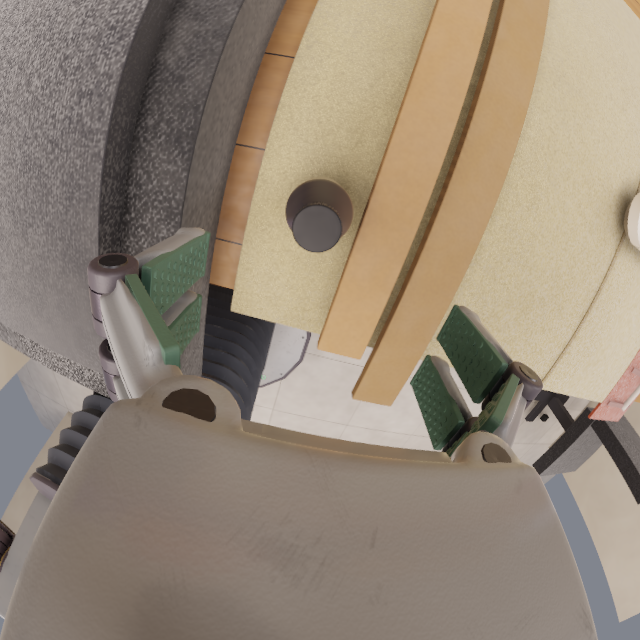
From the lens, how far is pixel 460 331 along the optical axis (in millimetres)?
115

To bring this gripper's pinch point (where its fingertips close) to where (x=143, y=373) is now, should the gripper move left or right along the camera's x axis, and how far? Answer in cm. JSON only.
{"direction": "left", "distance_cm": 3.4}

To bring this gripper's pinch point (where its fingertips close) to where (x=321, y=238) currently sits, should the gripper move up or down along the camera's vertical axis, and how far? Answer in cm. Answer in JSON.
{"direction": "up", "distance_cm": 5.0}

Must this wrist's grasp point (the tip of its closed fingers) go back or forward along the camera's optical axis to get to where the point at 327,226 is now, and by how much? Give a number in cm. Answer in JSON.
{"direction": "forward", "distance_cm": 4.3}

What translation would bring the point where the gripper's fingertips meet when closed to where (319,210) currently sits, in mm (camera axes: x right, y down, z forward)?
(-2, -66, 38)

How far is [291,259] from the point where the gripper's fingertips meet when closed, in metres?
0.255

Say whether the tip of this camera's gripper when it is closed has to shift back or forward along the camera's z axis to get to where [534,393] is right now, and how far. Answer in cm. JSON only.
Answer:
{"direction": "back", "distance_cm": 5.2}

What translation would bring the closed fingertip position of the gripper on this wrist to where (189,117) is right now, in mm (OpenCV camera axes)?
(-115, -175, 59)

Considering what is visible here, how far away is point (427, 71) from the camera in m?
0.198

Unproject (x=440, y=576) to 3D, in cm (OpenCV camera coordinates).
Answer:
(1.4, 3.1, 2.2)

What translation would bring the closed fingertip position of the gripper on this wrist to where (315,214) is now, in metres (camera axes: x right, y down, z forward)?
(-0.004, -0.063, 0.040)

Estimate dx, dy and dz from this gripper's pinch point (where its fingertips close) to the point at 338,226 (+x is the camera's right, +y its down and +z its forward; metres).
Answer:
(0.010, -0.057, 0.043)

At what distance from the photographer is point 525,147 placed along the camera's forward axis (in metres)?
0.272

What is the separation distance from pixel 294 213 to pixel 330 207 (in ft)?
0.173

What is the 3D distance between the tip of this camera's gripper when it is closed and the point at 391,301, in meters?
0.286

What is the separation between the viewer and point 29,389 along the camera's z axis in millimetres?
1722

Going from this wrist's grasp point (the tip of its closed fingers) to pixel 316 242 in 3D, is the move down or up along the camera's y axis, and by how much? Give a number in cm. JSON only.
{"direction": "up", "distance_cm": 4.8}

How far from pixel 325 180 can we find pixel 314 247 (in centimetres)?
8.2

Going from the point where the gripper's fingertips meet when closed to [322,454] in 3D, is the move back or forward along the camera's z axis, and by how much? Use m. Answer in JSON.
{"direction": "back", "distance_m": 0.093}
